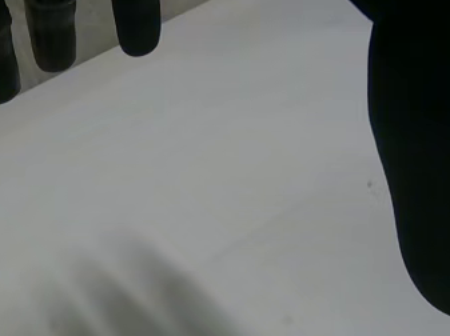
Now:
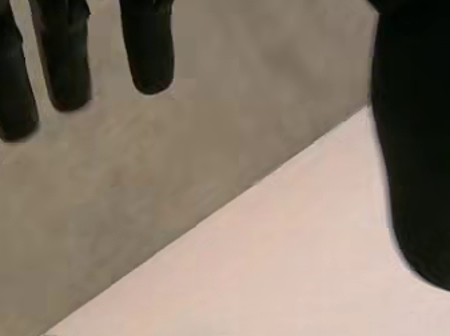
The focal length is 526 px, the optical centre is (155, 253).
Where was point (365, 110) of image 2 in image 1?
[100, 55]
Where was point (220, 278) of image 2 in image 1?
out of view
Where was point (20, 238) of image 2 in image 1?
out of view
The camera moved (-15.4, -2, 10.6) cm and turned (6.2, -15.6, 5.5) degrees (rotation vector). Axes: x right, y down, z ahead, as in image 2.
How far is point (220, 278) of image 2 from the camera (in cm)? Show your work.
Match in image 1: out of view, so can't triangulate
Estimated depth ≈ 47.5 cm
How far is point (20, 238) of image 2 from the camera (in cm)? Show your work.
Match in image 1: out of view, so can't triangulate
Estimated depth ≈ 59.0 cm
